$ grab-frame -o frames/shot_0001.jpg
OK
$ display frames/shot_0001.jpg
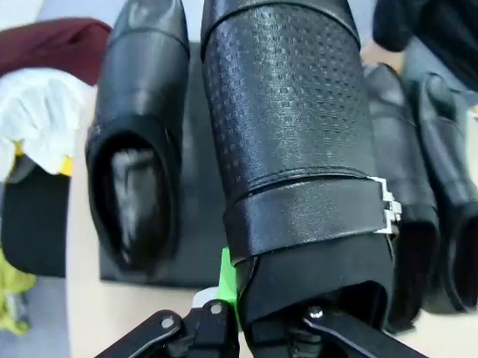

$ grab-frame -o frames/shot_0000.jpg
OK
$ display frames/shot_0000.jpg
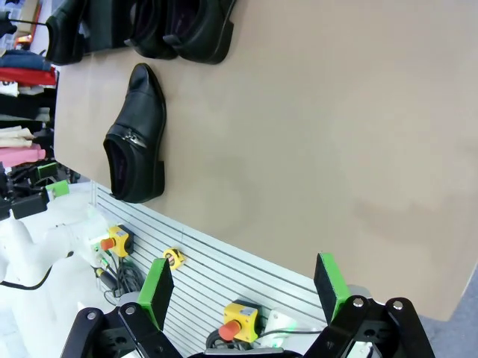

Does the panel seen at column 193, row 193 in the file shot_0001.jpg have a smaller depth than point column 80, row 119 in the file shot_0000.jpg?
yes

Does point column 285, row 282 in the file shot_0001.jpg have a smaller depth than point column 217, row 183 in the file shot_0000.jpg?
yes

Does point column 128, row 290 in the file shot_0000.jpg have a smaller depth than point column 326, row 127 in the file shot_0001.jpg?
no

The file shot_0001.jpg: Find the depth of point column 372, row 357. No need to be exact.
0.07 metres

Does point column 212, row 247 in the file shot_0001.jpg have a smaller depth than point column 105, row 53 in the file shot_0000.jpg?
yes

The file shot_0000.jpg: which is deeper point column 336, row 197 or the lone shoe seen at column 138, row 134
the lone shoe seen at column 138, row 134

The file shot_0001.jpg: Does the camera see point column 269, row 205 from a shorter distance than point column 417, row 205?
yes

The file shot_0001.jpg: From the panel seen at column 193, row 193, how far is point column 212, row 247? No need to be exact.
0.06 metres

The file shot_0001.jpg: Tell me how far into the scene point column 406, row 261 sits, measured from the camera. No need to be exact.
0.24 metres

